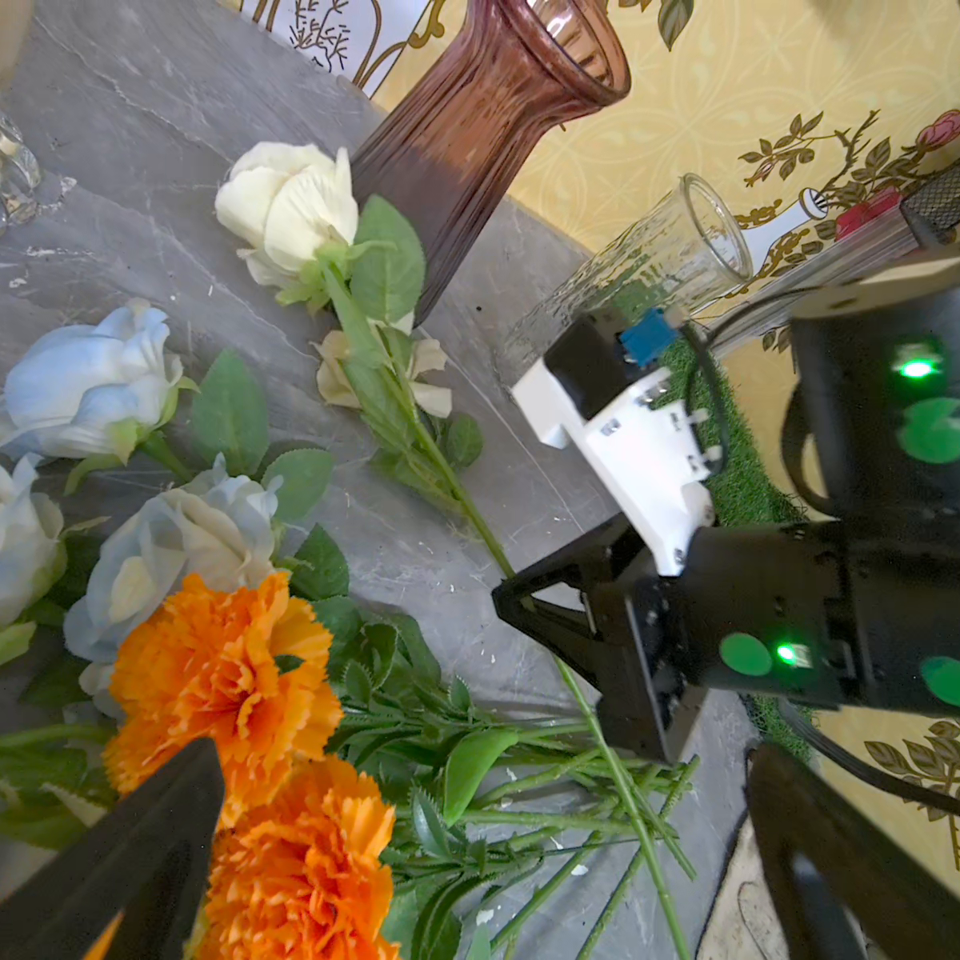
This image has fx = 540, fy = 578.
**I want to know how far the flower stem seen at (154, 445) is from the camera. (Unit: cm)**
25.3 centimeters

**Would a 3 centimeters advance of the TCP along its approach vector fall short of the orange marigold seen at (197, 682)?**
yep

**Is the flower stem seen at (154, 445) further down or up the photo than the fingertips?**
up

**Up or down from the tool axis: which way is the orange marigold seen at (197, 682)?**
down

